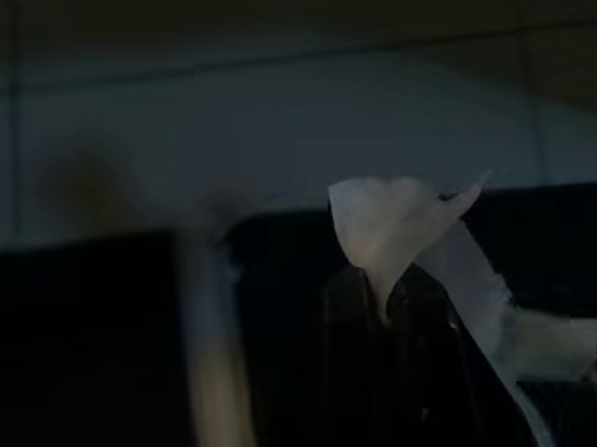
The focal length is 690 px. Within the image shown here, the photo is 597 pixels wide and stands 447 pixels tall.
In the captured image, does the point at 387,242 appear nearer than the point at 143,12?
Yes

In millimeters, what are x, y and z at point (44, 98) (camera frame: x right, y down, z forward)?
(-305, -151, 814)

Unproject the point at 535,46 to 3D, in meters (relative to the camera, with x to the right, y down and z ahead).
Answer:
(0.284, -0.212, 0.799)

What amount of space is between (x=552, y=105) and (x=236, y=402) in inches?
19.48

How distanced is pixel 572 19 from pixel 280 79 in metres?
0.359

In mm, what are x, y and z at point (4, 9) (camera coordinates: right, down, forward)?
(-363, -265, 830)

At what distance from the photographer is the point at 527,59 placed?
798mm

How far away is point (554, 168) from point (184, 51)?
46.0 cm

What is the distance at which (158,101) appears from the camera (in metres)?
0.808

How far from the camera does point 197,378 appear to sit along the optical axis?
0.729 metres

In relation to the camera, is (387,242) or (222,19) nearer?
(387,242)

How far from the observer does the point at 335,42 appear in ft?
2.667

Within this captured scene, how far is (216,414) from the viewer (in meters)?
0.722

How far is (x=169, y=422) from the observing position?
0.723m

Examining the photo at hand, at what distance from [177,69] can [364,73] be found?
0.737 feet

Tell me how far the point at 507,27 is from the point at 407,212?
0.766m

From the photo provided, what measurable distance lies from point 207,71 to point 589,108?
1.494 feet

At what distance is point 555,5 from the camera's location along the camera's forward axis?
2.630 feet

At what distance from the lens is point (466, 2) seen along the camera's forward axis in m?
0.807

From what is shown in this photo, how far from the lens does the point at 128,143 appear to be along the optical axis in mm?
798

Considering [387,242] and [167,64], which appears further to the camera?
[167,64]
